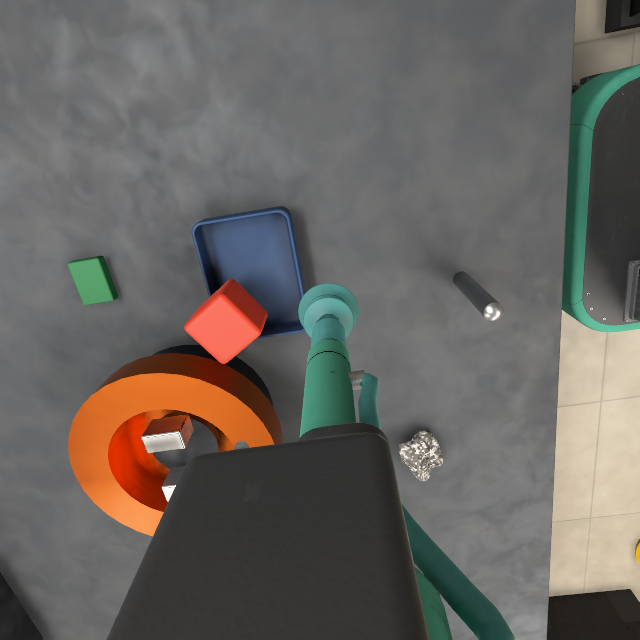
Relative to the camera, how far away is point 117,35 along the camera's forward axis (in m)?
0.35

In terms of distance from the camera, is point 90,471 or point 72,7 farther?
point 90,471

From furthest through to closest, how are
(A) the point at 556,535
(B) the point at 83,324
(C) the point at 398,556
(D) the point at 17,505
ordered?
(A) the point at 556,535 > (D) the point at 17,505 > (B) the point at 83,324 > (C) the point at 398,556

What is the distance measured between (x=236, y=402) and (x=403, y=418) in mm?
205

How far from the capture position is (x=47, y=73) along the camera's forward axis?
35.9cm

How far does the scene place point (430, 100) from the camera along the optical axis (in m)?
0.36

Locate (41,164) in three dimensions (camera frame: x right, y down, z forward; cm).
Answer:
(-25.4, -14.2, 38.7)

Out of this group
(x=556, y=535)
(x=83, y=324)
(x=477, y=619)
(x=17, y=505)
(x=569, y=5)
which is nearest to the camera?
(x=477, y=619)

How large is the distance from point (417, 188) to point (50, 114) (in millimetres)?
331

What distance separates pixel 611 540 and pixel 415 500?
152.6 centimetres

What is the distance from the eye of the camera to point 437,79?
0.36 m

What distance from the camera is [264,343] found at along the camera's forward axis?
452mm

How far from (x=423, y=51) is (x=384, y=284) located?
201mm

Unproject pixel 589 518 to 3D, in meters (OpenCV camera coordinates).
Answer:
(0.969, 0.714, 1.527)

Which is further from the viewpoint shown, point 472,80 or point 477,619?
point 472,80

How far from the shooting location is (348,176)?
0.39 meters

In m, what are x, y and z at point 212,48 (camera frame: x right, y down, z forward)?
(-0.089, -0.224, 0.350)

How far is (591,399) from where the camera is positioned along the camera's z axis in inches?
52.71

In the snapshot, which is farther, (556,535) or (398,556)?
(556,535)

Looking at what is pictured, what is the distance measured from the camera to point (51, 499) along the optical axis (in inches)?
21.30

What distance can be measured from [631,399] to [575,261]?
0.71 m

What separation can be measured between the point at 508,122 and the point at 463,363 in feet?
0.77

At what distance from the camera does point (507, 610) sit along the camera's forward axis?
60.6 cm
